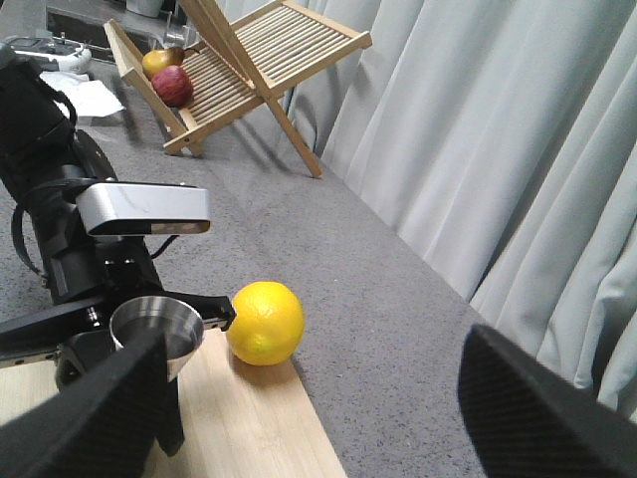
### Forward gap along the gripper's pointing direction between gripper tips and the jigger at (144, 313)? I need it in mm. Roughly is fine.
138 millimetres

### If the gripper were to line up with the jigger at (144, 313), would it shift left or right?
left

